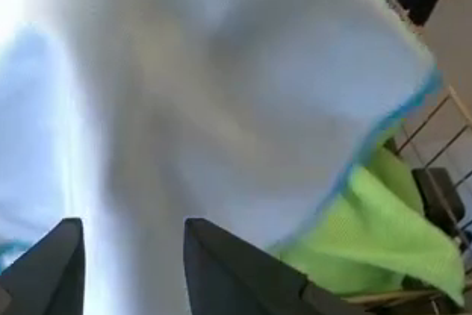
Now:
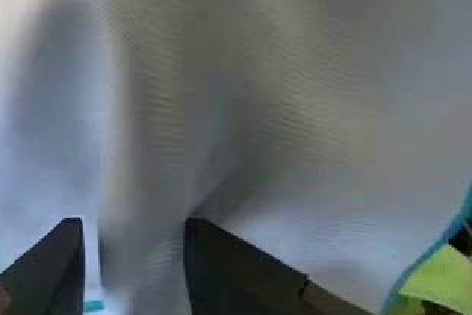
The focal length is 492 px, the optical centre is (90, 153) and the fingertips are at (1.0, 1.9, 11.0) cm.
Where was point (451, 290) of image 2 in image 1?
[434, 266]
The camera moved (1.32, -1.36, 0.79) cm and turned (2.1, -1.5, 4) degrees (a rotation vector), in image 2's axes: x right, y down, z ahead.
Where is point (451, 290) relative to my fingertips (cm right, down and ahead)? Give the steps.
Match in image 1: (434, 266)
Lens distortion: small
With the camera's turn undone = (434, 266) rotated by (-2.1, 1.5, -4) degrees = (464, 262)
Parallax in y = 262 - 290 = -28 px
Pixels from centre = 262 - 153 = 109 px
Depth = (focal length · move down - pixels from centre · move ahead) / parallax = (492 · (-1.36) - 109 · 0.79) / (-28) = (-669.12 - 86.11) / (-28) = -755.23 / (-28) = 27.0 cm
Right of the camera ≈ 20.1 cm
Down from the camera ≈ 7.6 cm
Offset = (right, down, depth) - fingertips = (20.1, 7.6, 27.0) - (1.0, 1.9, 11.0) = (19.1, 5.7, 16.0) cm
Between the fingers? no
